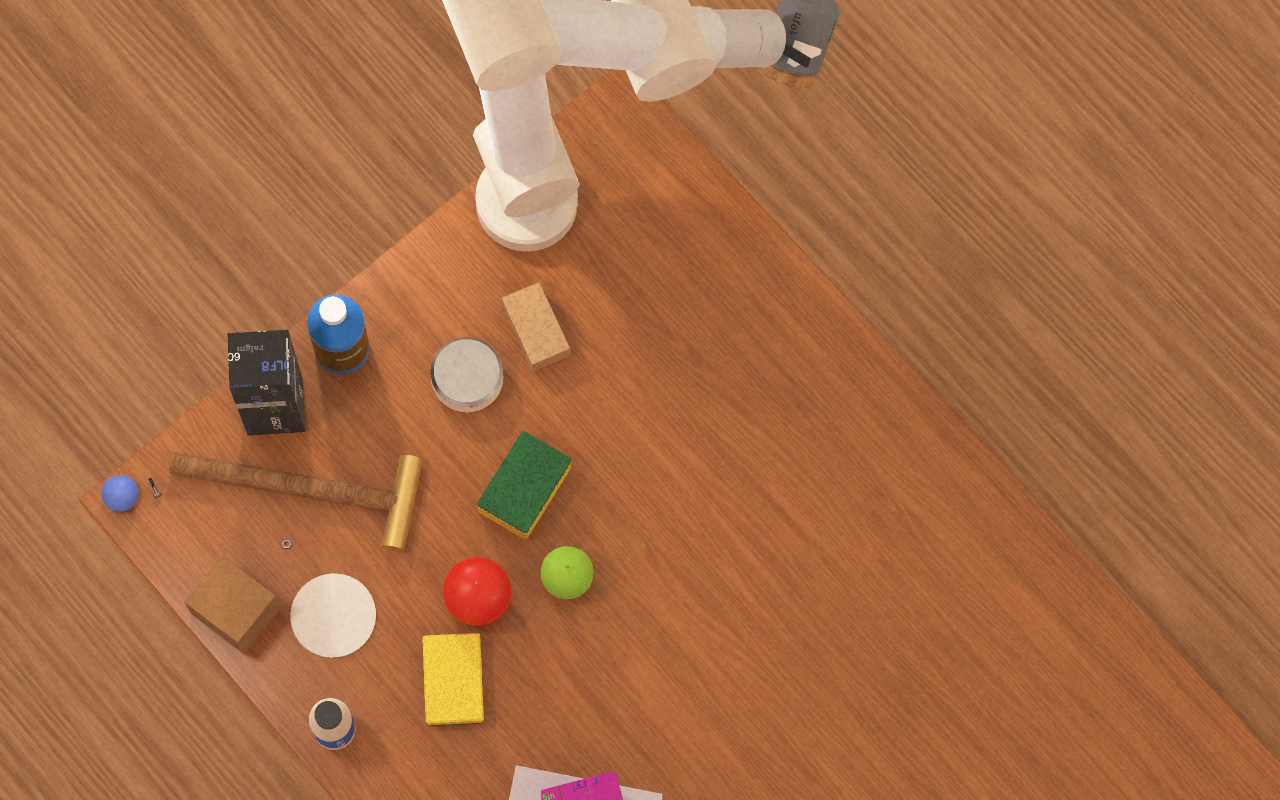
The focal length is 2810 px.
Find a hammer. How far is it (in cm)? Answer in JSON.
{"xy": [319, 488], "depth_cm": 326.6}
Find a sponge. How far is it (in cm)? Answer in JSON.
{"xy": [524, 485], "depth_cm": 326.2}
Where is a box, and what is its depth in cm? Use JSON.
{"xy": [535, 326], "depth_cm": 332.2}
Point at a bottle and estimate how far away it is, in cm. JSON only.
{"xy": [338, 334], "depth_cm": 321.3}
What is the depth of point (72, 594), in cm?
389.3
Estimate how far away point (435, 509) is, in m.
3.290
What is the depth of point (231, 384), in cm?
311.1
